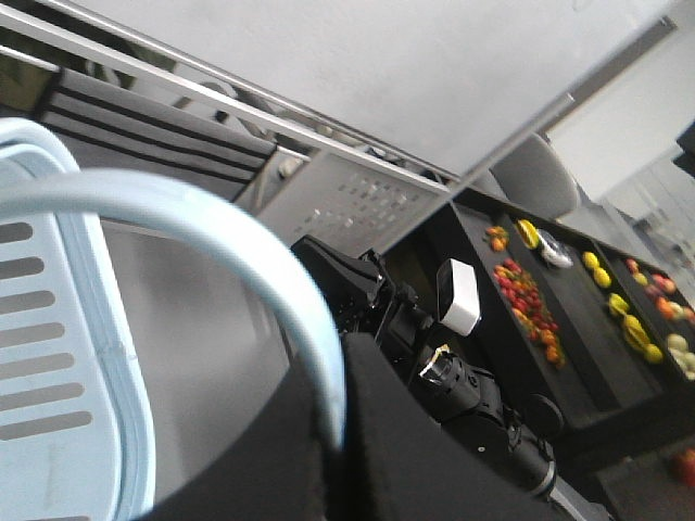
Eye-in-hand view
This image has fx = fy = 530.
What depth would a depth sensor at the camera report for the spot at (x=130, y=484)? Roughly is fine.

About 27 centimetres

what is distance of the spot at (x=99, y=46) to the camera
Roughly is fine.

About 69 centimetres

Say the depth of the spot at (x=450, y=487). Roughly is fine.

About 6 centimetres

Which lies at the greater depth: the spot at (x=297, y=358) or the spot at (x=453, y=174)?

The spot at (x=453, y=174)

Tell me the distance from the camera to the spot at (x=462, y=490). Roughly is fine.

About 6 centimetres

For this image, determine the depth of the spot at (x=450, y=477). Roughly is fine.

About 7 centimetres

